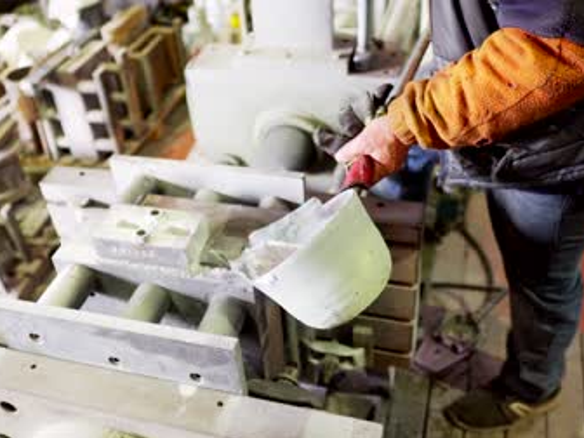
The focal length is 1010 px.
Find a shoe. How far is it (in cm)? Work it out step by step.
Location: (494, 411)
Edges: (444, 414), (557, 404)
Size in the image = √((557 − 444)² + (414 − 404)²) = 113 px
True size ≈ 30.3 cm
Distance = focal length × true size ÷ size in the image = 1010 × 30.3 ÷ 113 = 270.8 cm
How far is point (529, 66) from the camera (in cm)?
184.9
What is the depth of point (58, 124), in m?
3.282
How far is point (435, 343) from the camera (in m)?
2.954
